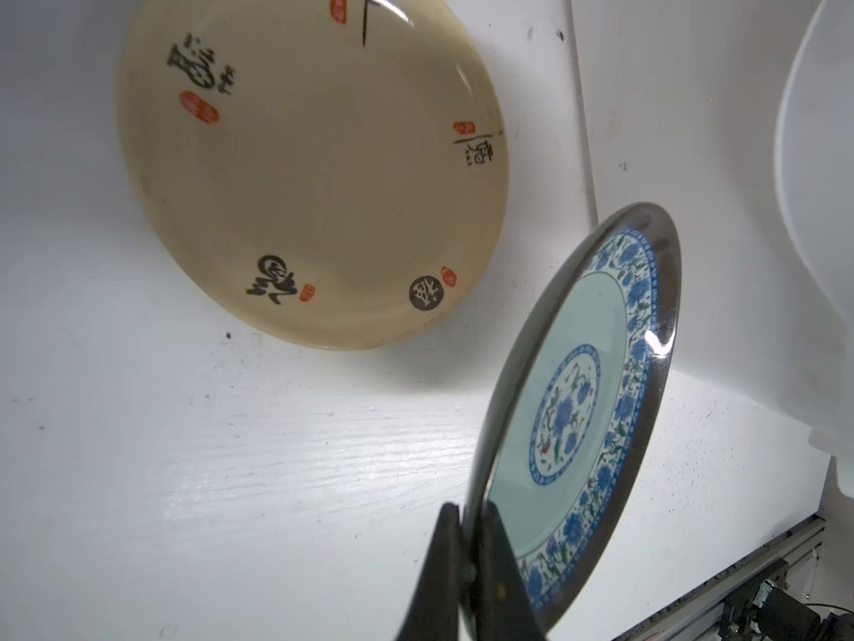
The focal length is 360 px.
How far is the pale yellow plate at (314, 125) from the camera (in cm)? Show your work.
Physical span ~ 14.9 cm
Edge pixels: (131, 174), (507, 174)
Span in pixels = 507 - 131 = 376 px
Distance = focal length * physical span / span in pixels = 360 * 14.9 / 376 = 14.3 cm
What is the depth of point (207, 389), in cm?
14.8
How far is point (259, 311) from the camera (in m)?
0.141
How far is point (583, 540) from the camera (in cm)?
16.1
